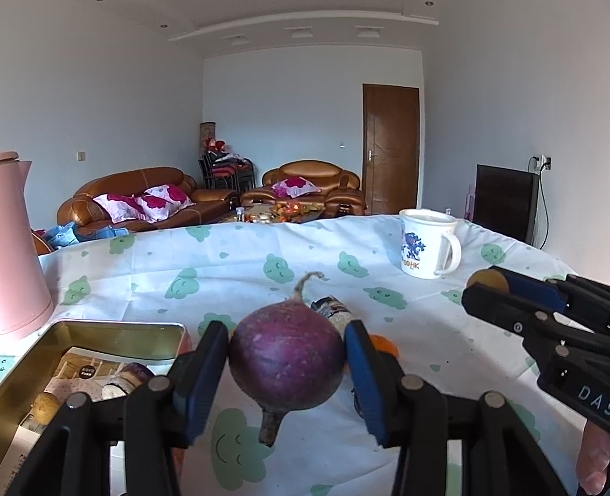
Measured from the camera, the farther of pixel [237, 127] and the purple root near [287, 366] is pixel [237, 127].
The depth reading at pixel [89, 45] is 1.78 m.
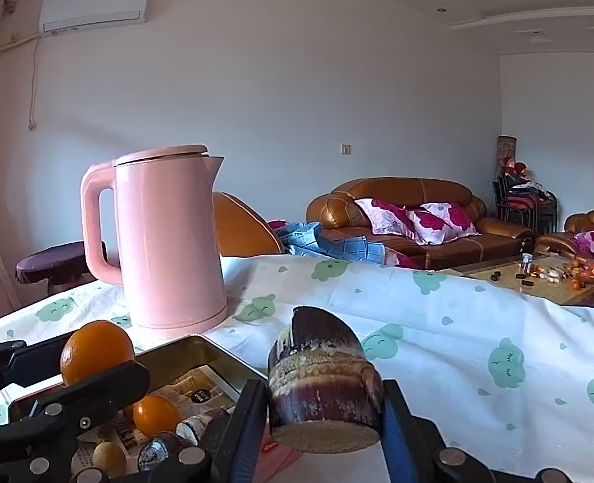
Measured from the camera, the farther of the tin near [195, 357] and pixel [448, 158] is pixel [448, 158].
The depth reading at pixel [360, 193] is 2.81 m.
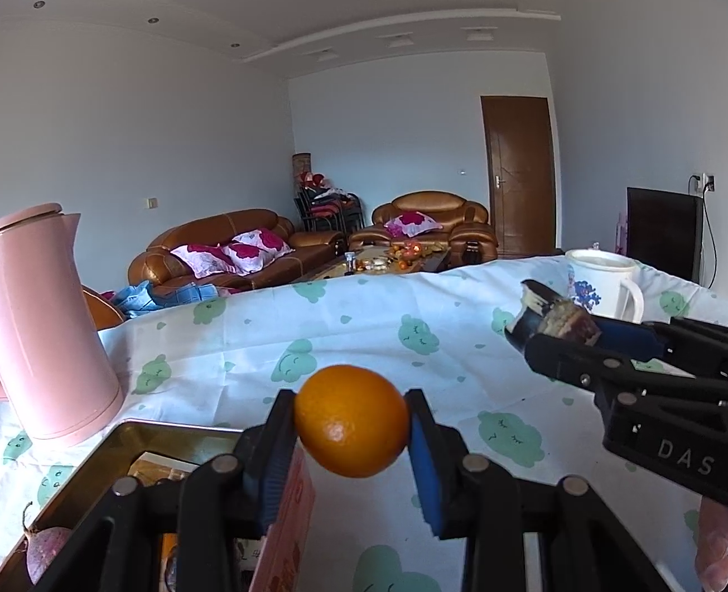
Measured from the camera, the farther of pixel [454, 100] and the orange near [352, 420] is pixel [454, 100].
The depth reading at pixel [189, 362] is 0.35 m.
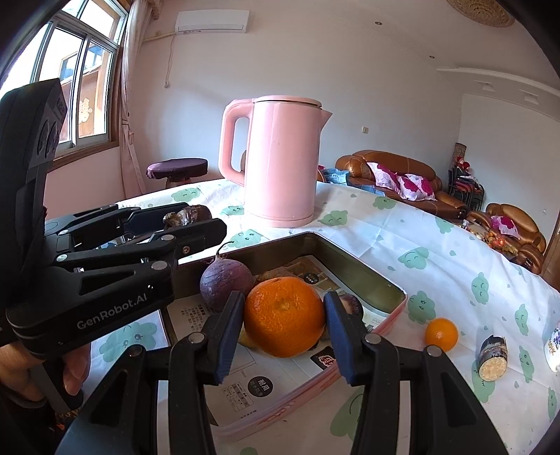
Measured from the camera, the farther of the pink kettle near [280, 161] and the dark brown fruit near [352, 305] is the pink kettle.
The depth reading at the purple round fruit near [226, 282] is 0.18 m.
